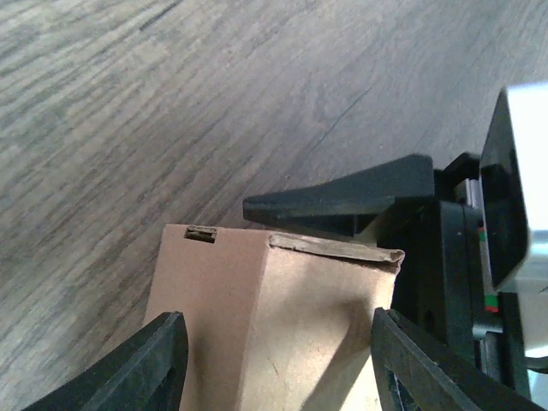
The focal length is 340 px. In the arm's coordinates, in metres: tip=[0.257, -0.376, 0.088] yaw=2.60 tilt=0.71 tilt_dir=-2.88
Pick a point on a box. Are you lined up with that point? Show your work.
Box: at (276, 306)
Going straight down, the gripper lands at: (279, 330)
Error right in the image ≈ -0.007 m
Error up in the image ≈ 0.010 m
Image right, in the arm's axes = (cos(yaw), sin(yaw)) = (cos(2.60), sin(2.60)) = (-0.857, 0.516)
Image up, in the arm's axes = (-sin(yaw), cos(yaw)) = (-0.516, -0.857)
Move = error right × image right + error up × image up = -0.007 × (-0.857, 0.516) + 0.010 × (-0.516, -0.857) = (0.001, -0.012) m
New position = tip + move = (0.257, -0.376) + (0.001, -0.012) = (0.258, -0.388) m
Length of the move = √(0.001² + (-0.012)²) = 0.012 m
Lined up (within 0.02 m)? 0.012 < 0.02, so yes
